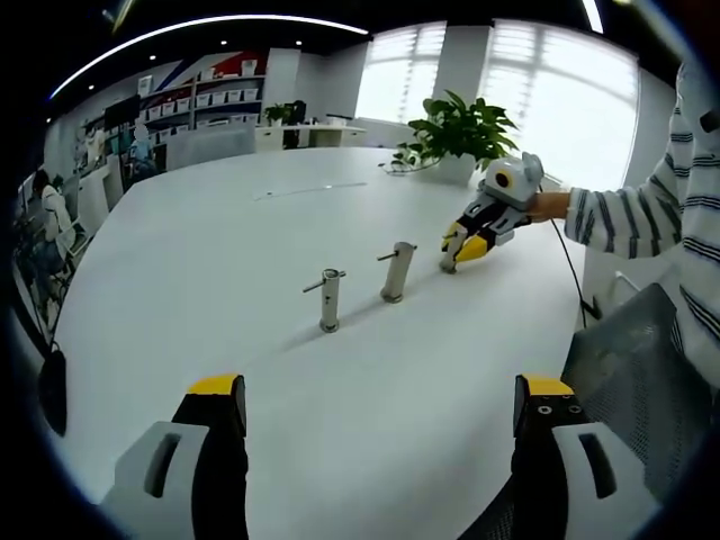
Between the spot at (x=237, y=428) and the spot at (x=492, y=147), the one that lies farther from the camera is the spot at (x=492, y=147).
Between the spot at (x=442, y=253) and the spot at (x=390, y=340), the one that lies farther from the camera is the spot at (x=442, y=253).
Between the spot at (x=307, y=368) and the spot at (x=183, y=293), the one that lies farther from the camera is the spot at (x=183, y=293).
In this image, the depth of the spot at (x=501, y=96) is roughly 1.694 m.
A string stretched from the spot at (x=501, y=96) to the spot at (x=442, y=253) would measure 2.560 m.
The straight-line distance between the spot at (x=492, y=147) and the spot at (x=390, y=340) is 0.847 m.
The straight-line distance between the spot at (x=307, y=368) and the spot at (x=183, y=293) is 0.179 m.
